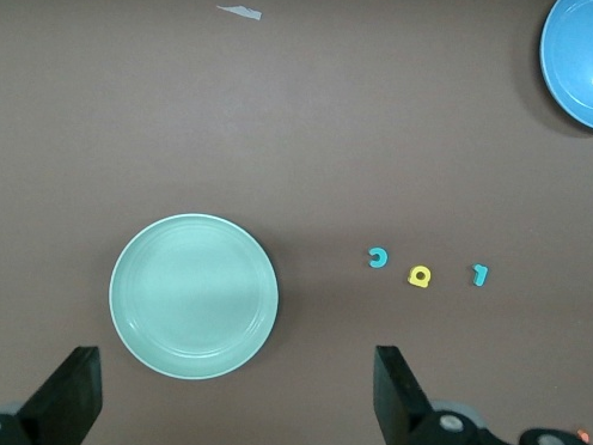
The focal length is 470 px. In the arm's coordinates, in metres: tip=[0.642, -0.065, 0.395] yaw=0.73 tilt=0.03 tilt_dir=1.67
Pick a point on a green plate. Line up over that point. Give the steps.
Green plate: pixel (194, 286)
Where the gripper would land: (254, 211)
Offset right in the image ≈ -0.076 m
Offset up in the image ≈ -0.089 m
Image right, in the arm's axes = (cos(yaw), sin(yaw)) = (cos(0.73), sin(0.73)) = (0.745, 0.667)
Image up, in the arm's axes = (-sin(yaw), cos(yaw)) = (-0.667, 0.745)
Move = offset right * image right + offset up * image up = -0.076 * (0.745, 0.667) + (-0.089) * (-0.667, 0.745) = (0.003, -0.117) m
Target = tip + move = (0.642, -0.065) + (0.003, -0.117) = (0.645, -0.182) m
Distance to move = sqrt(0.003^2 + (-0.117)^2) = 0.117 m
Lined up already (within 0.02 m)? 0.117 >= 0.02, so no
